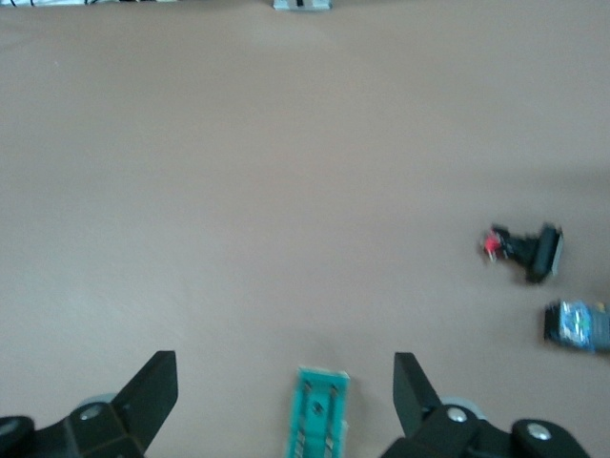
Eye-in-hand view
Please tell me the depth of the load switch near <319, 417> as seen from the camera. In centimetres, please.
Looks like 28.6 cm.

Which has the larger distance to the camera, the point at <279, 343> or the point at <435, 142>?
Probably the point at <435, 142>.

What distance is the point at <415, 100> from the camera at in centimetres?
Maybe 45.2 cm.

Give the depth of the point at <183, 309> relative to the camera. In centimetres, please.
I'd say 37.6 cm.

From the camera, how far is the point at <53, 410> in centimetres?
Close to 34.9 cm.

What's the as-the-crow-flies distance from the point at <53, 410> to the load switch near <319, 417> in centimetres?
Somewhere around 26.0 cm.

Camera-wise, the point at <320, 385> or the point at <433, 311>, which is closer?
Going with the point at <320, 385>.

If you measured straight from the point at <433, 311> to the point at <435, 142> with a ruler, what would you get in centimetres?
They're about 19.6 cm apart.

